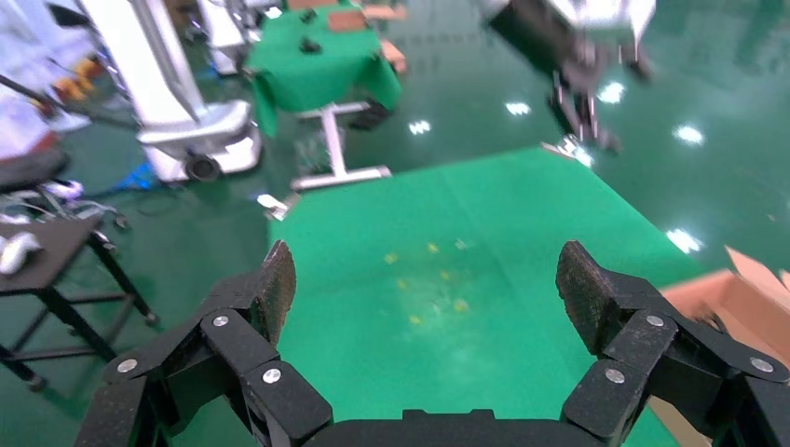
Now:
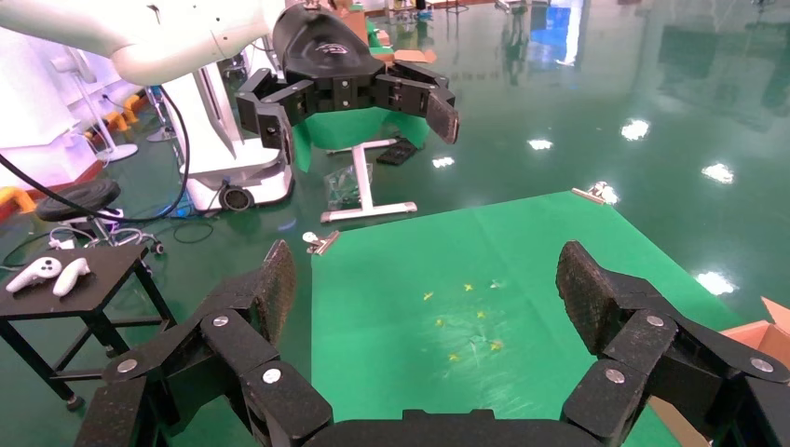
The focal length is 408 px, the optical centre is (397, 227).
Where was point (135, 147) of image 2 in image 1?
[91, 116]
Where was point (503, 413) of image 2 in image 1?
[466, 374]
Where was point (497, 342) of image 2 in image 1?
[462, 303]
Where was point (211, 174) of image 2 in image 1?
[173, 143]
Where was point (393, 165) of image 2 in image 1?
[366, 130]
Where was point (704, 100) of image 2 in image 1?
[678, 59]
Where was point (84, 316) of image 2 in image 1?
[38, 294]
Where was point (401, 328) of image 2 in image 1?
[362, 292]
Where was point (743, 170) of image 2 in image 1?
[713, 130]
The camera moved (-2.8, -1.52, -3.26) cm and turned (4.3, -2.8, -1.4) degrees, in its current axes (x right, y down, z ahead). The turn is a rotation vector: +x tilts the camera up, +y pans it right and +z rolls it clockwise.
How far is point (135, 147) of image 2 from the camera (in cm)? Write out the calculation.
Same point in image 1: (91, 116)
Lens distortion: small
Corrected for the turn = (91, 116) rotated by (-4.3, 2.8, 1.4) degrees = (128, 145)
Parallax in x = 128 − 135 = -7 px, too small to triangulate
Depth by eye ≈ 308.0 cm
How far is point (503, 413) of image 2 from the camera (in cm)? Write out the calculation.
Same point in image 1: (466, 374)
Lens distortion: small
Corrected for the turn = (466, 374) rotated by (-4.3, 2.8, 1.4) degrees = (485, 413)
Parallax in x = 485 − 503 = -18 px
Pixels from centre = 485 − 397 = 88 px
Depth = (focal length × move right − pixels from centre × move ahead) / parallax = (408 × (-2.8) − 88 × (-3.26)) / (-18) = (-1142.4 − (-286.88)) / (-18) = -855.52 / (-18) = 47.5 cm
